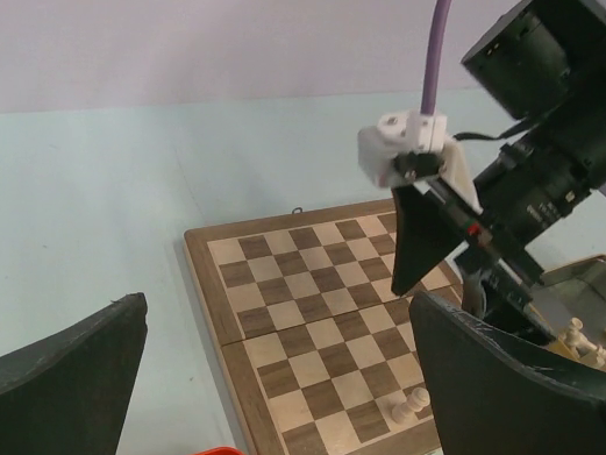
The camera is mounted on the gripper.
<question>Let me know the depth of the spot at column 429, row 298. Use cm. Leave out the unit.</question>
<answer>13.4</answer>
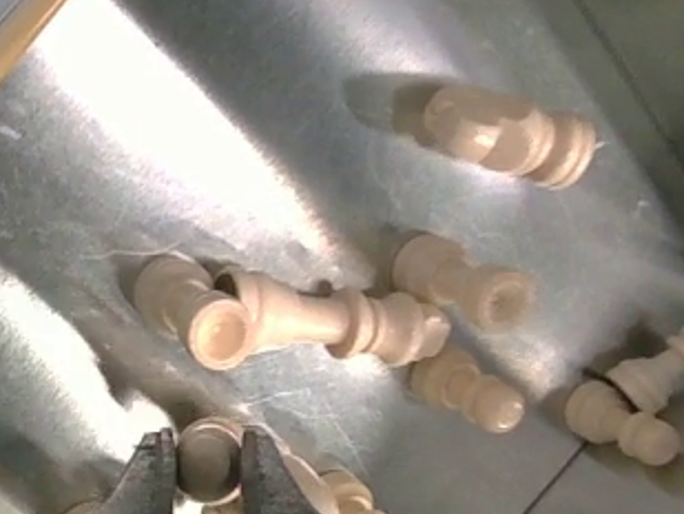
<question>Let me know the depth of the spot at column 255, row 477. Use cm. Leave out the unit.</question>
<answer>11.5</answer>
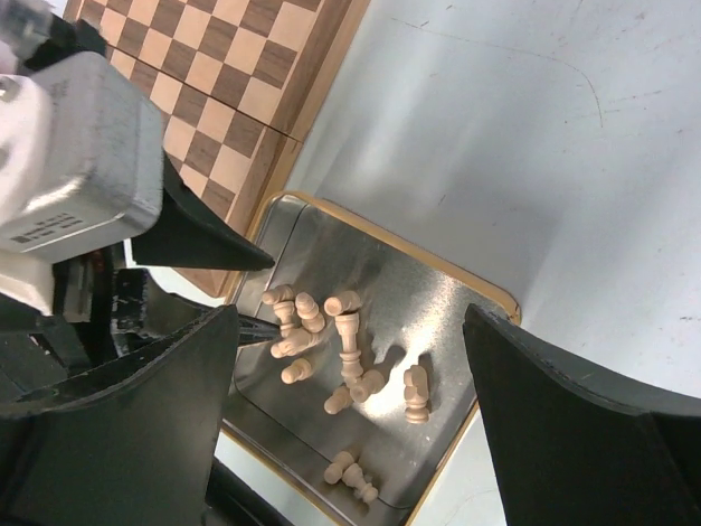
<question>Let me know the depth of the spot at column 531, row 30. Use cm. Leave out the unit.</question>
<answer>28.0</answer>
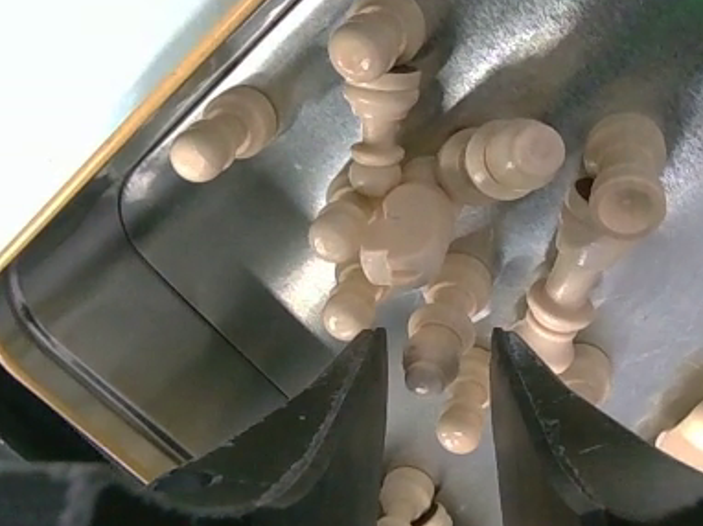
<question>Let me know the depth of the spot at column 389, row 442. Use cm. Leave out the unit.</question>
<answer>21.5</answer>
